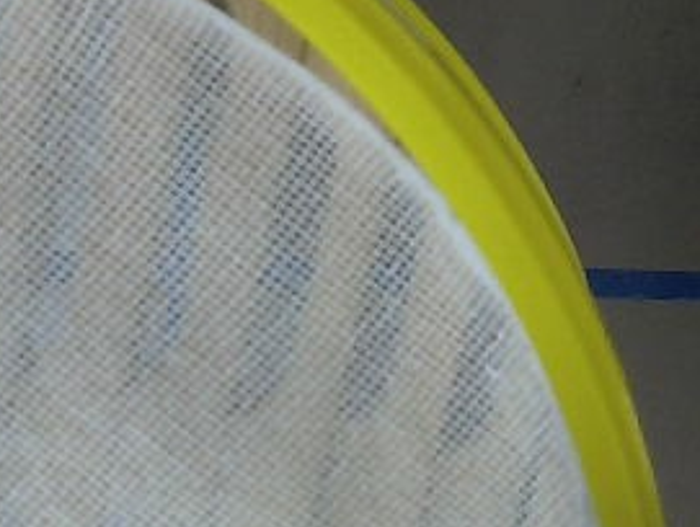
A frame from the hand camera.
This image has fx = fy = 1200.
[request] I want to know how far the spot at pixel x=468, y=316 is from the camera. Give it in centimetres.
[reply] 15.6 centimetres
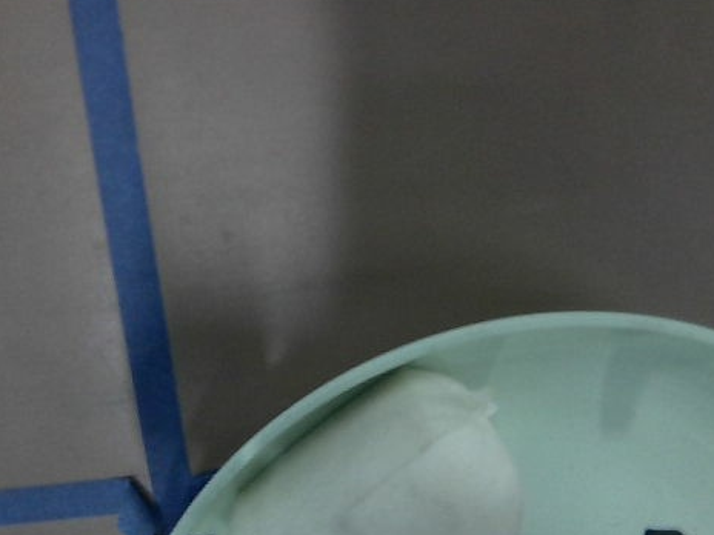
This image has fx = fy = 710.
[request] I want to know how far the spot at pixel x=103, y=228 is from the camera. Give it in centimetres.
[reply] 16.3 centimetres
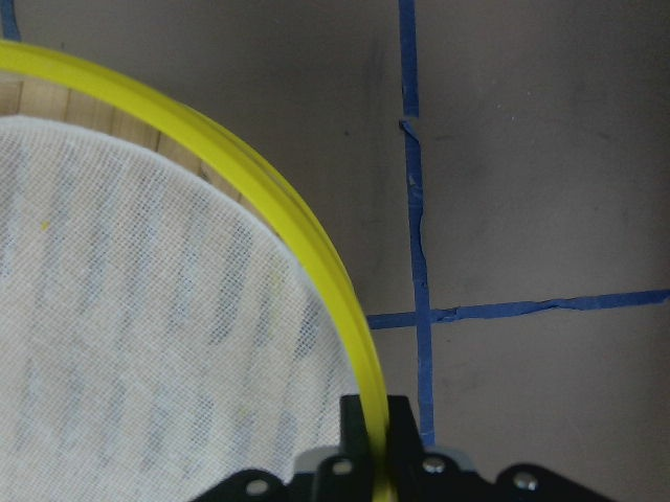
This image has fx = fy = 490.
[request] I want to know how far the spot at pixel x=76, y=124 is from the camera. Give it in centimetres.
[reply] 14.1 centimetres
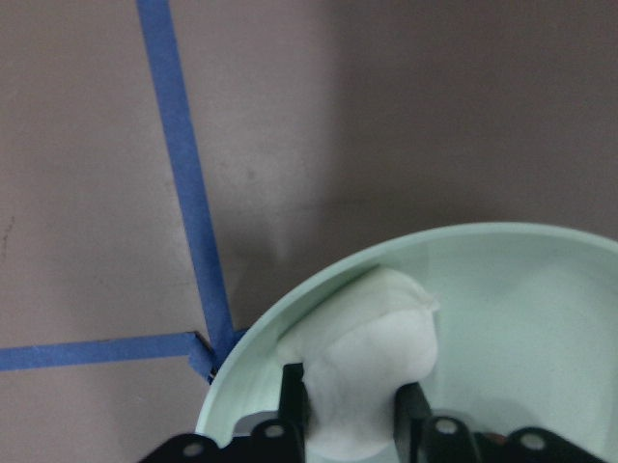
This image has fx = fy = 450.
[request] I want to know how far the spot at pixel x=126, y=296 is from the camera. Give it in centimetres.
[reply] 16.8 centimetres
